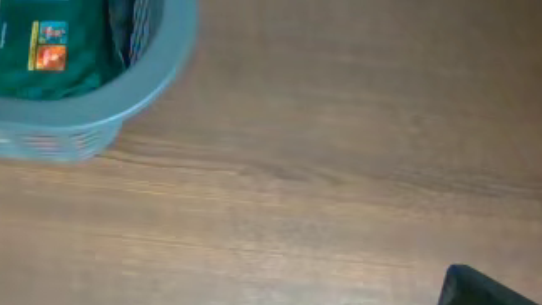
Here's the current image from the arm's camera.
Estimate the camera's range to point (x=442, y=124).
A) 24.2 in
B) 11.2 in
A) 24.2 in
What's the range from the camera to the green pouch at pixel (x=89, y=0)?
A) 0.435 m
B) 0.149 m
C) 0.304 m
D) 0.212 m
A) 0.435 m
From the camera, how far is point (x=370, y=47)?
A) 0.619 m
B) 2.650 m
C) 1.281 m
A) 0.619 m
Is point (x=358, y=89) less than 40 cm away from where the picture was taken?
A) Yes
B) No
B) No
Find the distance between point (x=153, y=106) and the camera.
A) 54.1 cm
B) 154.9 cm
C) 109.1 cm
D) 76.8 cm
A) 54.1 cm
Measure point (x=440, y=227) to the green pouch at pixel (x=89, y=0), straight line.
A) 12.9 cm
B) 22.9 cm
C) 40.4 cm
C) 40.4 cm
